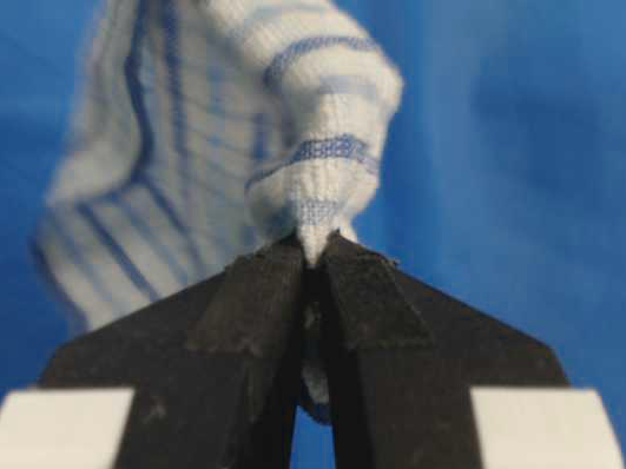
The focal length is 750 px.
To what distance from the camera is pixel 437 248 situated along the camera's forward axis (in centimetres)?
38.3

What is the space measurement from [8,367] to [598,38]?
0.352 m

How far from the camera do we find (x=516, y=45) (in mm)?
414

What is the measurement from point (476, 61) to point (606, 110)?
7.4cm

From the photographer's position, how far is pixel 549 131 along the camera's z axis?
40.2 cm

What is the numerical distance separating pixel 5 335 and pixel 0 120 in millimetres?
112

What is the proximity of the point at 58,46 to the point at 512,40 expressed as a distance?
0.810 feet

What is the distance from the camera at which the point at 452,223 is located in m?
0.387

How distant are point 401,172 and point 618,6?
6.41 inches

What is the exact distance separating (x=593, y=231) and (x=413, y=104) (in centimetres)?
11.5

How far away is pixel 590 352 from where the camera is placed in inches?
14.38

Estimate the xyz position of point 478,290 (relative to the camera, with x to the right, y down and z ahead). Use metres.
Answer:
(0.082, 0.028, 0.376)

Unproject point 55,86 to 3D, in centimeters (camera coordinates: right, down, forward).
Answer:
(-13.5, -7.8, 39.0)

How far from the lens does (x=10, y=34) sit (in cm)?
39.5

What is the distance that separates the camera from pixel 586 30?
41.9 centimetres

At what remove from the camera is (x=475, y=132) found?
401 mm

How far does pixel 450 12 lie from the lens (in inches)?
16.43

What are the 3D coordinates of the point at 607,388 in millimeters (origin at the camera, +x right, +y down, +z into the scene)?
(141, 74, 360)
